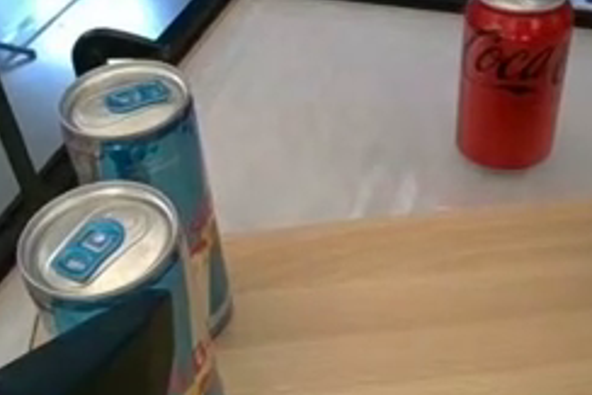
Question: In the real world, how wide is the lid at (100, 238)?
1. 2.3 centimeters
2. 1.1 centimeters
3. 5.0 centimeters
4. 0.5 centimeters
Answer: 3

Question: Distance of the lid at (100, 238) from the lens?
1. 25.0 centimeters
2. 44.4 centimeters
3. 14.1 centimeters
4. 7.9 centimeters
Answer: 1

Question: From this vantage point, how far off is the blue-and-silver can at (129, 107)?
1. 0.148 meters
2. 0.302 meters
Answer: 2

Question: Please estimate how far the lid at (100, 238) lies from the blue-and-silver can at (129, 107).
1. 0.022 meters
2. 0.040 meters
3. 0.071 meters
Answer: 3

